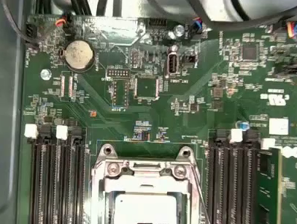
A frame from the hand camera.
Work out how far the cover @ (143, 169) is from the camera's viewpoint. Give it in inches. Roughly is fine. About 8 inches.
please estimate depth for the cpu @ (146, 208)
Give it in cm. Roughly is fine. Roughly 20 centimetres.
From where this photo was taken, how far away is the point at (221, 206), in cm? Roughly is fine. It's roughly 21 centimetres from the lens.
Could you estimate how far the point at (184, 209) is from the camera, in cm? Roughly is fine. About 20 centimetres.
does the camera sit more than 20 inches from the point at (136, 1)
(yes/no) No
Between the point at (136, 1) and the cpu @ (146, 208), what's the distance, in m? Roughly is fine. Close to 0.15 metres.
